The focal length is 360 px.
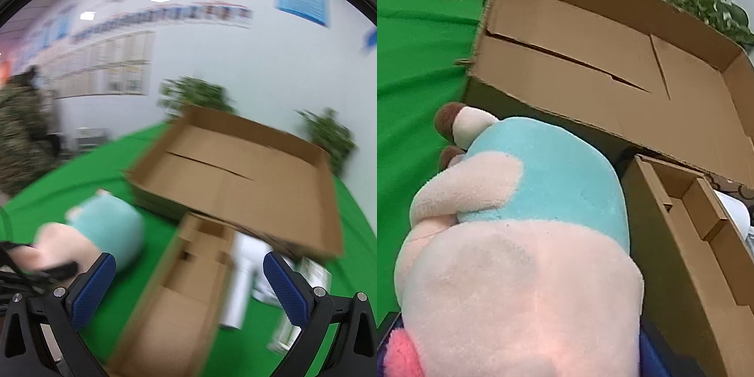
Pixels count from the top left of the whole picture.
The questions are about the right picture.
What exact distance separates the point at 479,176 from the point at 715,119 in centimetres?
47.6

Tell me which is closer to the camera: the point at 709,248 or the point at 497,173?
the point at 497,173

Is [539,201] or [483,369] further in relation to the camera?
[539,201]

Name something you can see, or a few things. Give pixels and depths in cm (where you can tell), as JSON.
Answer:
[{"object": "insert tray", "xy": [704, 283]}, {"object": "large open cardboard box", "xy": [634, 77], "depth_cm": 45.8}, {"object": "pink plush pig", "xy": [515, 278], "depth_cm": 8.7}]

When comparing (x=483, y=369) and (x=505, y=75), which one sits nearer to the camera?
(x=483, y=369)

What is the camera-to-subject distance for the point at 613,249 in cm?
10.6

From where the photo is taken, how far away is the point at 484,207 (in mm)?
108

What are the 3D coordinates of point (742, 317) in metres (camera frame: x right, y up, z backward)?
(0.124, -0.084, -0.216)

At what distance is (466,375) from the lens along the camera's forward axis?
0.076m

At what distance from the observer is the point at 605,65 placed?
44.1 cm

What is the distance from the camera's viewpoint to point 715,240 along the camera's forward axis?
0.278 m

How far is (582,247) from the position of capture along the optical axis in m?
0.099

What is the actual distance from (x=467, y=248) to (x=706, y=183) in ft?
0.851

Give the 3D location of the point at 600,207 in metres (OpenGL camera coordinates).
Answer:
(0.012, -0.006, -0.120)

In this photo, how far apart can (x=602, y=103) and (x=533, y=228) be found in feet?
1.040

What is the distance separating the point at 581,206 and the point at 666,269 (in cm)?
12.9

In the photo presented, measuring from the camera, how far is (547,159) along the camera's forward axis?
0.401 ft

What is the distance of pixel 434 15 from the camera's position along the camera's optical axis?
54.1 cm
